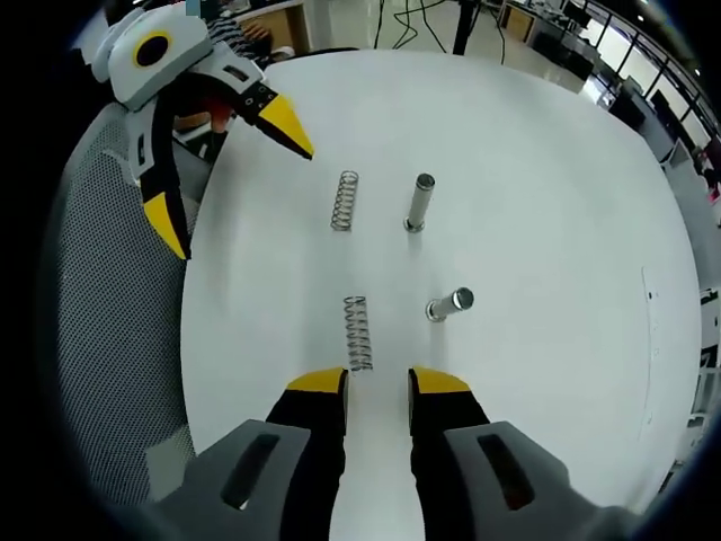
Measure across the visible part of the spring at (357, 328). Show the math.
Physical size ≈ 5.3 cm
Opposite edges: (354, 296), (361, 369)
Apparent size = √((361 - 354)² + (369 - 296)²) = 73 px
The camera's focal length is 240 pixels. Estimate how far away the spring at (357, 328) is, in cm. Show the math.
Depth = focal length × physical size / apparent size = 240 × 5.3 / 73 = 17.4 cm
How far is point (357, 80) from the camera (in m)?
0.267
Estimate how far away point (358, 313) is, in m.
0.170
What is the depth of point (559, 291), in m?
0.169
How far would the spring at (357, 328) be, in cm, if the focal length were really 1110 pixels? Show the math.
Depth = focal length × physical size / apparent size = 1110 × 5.3 / 73 = 80.6 cm
